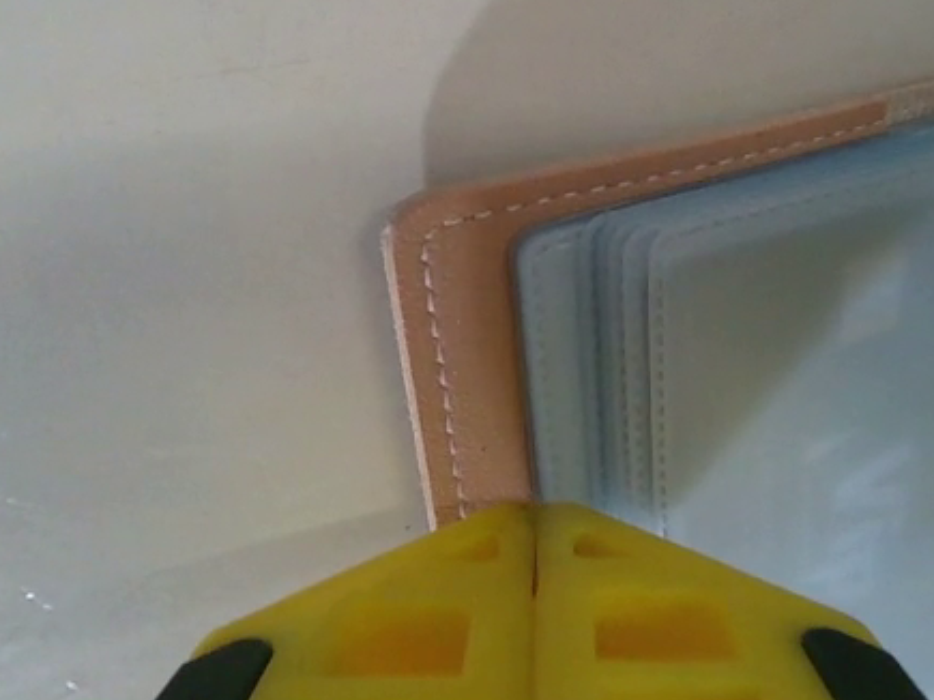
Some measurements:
Question: Measured only along the gripper's pointing direction, how far away from the fingertips is the open tan leather card holder @ [458, 363] (millimeters)?
Answer: 5 mm

Question: Where do I need to move, side to side and up and down, to be pointing at the open tan leather card holder @ [458, 363] (millimeters)?
Answer: left: 8 mm / up: 21 mm

